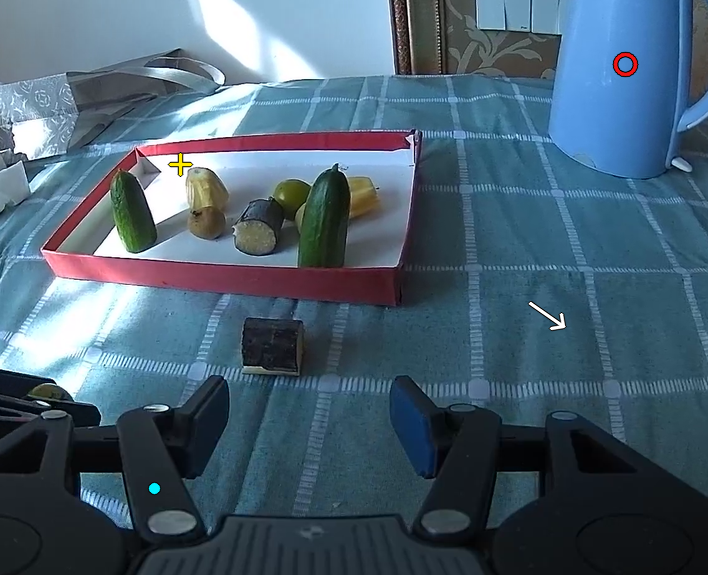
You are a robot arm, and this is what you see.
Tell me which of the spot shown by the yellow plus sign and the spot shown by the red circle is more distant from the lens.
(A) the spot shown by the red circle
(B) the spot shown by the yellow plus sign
B
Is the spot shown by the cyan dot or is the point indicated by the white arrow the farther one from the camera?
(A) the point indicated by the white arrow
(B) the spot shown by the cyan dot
A
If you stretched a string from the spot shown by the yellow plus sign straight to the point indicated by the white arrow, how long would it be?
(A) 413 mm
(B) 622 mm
A
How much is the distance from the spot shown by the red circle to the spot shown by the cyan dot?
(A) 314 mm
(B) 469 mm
B
